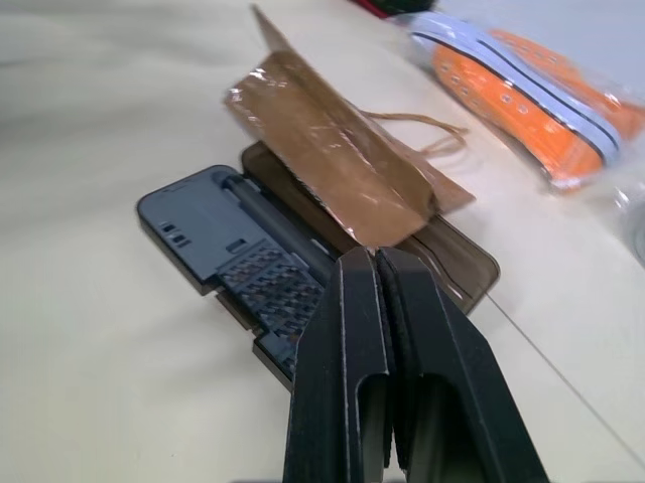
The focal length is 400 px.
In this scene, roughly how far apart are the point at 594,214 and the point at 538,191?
0.194 feet

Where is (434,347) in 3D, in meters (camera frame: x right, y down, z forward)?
(0.018, 0.016, 0.061)

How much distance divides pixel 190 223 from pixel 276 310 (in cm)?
8.3

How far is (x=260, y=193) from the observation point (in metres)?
0.293

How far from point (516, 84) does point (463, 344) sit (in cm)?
46.9

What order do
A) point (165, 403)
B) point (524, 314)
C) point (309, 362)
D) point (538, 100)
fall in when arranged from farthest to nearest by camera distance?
1. point (538, 100)
2. point (524, 314)
3. point (165, 403)
4. point (309, 362)

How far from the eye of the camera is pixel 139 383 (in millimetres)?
207

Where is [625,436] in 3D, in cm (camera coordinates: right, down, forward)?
(21.0, 13.3, 26.8)

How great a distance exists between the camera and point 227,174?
0.300m

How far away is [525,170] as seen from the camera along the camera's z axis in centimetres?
45.9

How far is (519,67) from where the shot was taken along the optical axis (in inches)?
17.42

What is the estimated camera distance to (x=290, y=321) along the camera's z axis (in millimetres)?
233

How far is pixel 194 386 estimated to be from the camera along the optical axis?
0.212 m

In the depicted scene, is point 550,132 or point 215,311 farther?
point 550,132

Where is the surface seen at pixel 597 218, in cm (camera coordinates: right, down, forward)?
(29.3, -2.4, 41.0)

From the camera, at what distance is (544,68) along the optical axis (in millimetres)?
457

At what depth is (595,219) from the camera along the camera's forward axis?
1.349 ft

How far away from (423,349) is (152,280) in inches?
8.71

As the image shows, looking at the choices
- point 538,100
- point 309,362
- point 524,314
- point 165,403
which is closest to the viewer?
point 309,362

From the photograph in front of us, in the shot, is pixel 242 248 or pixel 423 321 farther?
pixel 242 248

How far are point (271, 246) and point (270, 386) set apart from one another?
0.089 meters

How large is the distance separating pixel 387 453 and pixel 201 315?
19.5cm

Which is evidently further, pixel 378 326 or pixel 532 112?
pixel 532 112
